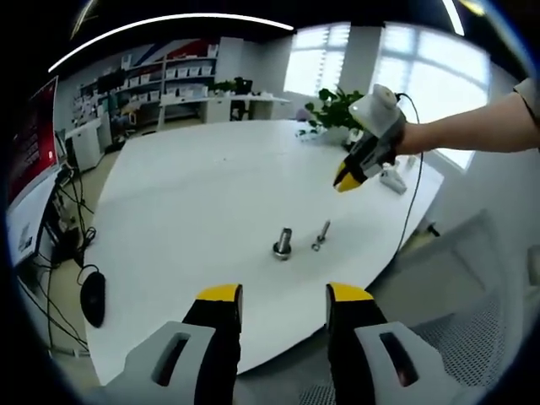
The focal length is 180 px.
[INFO] farther one between pixel x=378, y=74 and pixel x=192, y=145: Pixel x=378, y=74.
[INFO] the threaded stud at x=283, y=244 camera range: 0.31 metres.
[INFO] sensor-to-small bolt at x=321, y=235 distance: 0.37 metres.
[INFO] pixel x=202, y=95 depth value: 2.60 metres.
[INFO] lens-to-white table at x=194, y=194 distance: 0.44 metres.
[INFO] pixel x=191, y=261 camera distance: 0.29 metres.
[INFO] estimated depth of pixel x=398, y=194: 0.64 metres.
